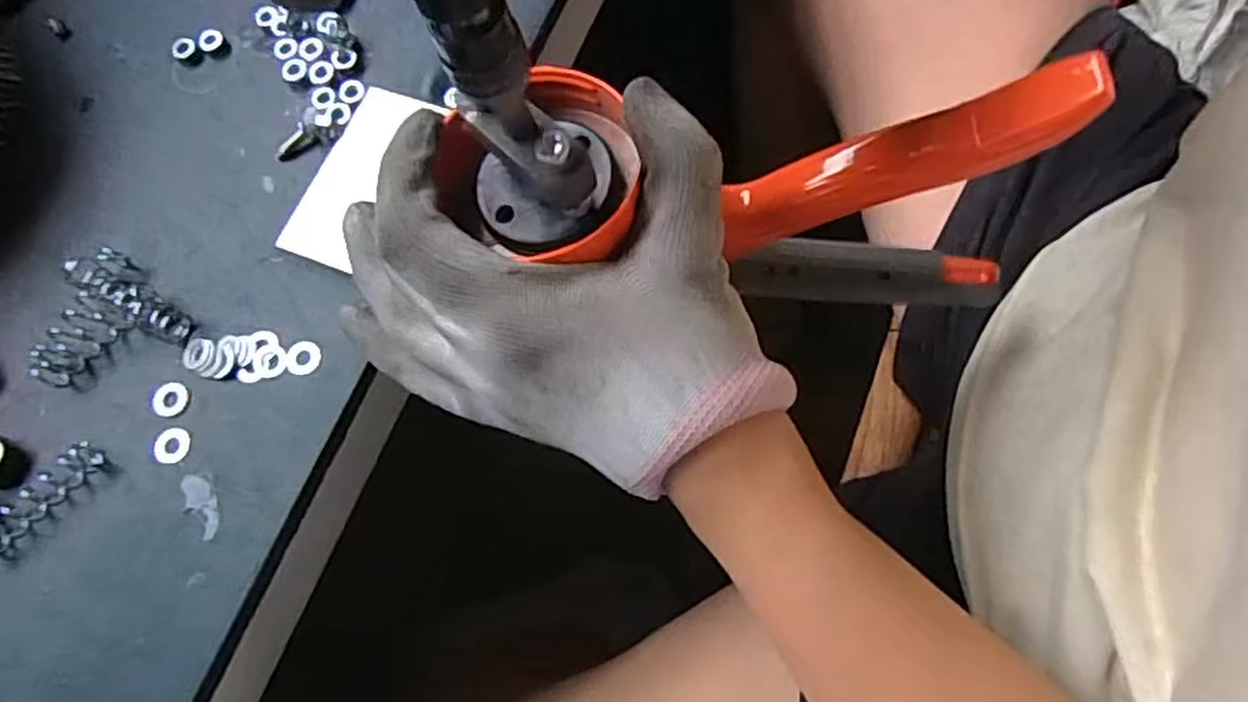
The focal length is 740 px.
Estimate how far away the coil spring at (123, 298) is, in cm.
27.1
